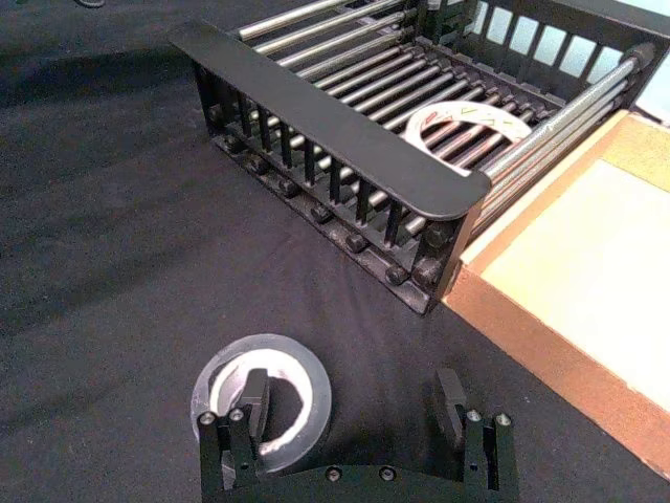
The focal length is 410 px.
**How far into the scene is the spot at pixel (613,139), counting from the camera?**
304 mm.

**What depth does the camera see the silver tape near (316,383) at?**
Roughly 179 mm.

**Tell me the distance between the spot at pixel (423,166) and the spot at pixel (625,442).**
roughly 156 mm

**What's the camera depth reading for the spot at pixel (165,290)?**
The camera is 235 mm from the spot at pixel (165,290).

